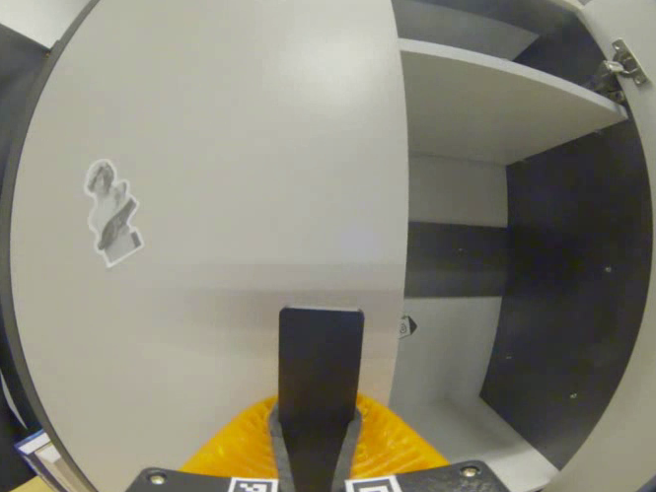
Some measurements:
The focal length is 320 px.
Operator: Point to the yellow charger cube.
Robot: I don't see any yellow charger cube in this image.
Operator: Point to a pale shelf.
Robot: 487,98
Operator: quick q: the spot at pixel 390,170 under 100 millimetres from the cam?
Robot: Nope
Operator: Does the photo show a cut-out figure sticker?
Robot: Yep
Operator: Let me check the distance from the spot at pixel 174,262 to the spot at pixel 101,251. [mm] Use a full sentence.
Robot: The 3D distance between the spot at pixel 174,262 and the spot at pixel 101,251 comes to 51 millimetres.
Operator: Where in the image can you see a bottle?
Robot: The camera can't see the bottle from here.
